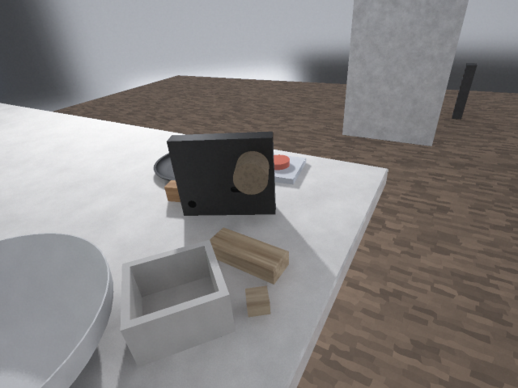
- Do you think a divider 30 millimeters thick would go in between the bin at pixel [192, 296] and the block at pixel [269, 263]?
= No
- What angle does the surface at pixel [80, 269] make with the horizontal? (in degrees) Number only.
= 45
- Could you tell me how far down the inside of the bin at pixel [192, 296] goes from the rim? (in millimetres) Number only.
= 39
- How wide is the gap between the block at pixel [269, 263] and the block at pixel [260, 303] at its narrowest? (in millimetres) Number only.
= 15
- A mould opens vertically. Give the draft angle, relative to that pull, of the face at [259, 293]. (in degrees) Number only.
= 90
